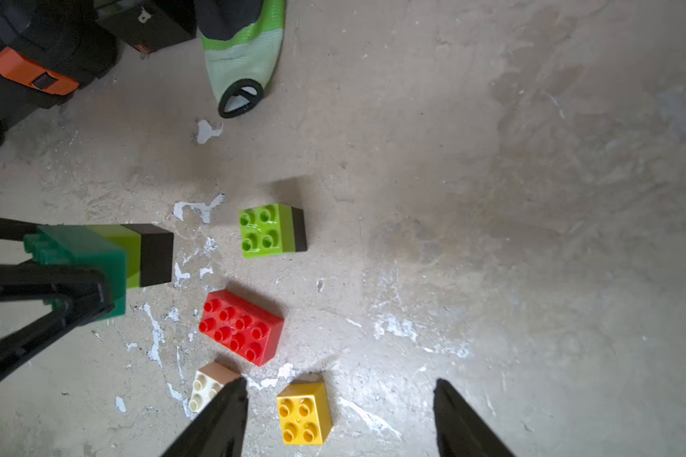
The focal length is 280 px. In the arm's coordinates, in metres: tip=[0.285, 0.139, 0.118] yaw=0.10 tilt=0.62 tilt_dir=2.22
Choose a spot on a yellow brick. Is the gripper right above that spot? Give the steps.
Yellow brick: pixel (301, 401)
Going straight down, the gripper lands at: (389, 323)
Offset right in the picture ≈ -0.058 m
Offset up in the picture ≈ -0.051 m
Picture right, in the arm's axes = (cos(yaw), sin(yaw)) = (cos(0.10), sin(0.10)) = (0.995, 0.100)
Picture up, in the arm's axes = (-sin(yaw), cos(yaw)) = (-0.100, 0.995)
Move = offset right * picture right + offset up * picture up = -0.058 * (0.995, 0.100) + (-0.051) * (-0.100, 0.995) = (-0.053, -0.057) m
Goal = tip + move = (0.285, 0.139) + (-0.053, -0.057) = (0.232, 0.082) m
Distance to move = sqrt((-0.053)^2 + (-0.057)^2) = 0.078 m
Lined up (within 0.02 m)? 0.078 >= 0.02, so no
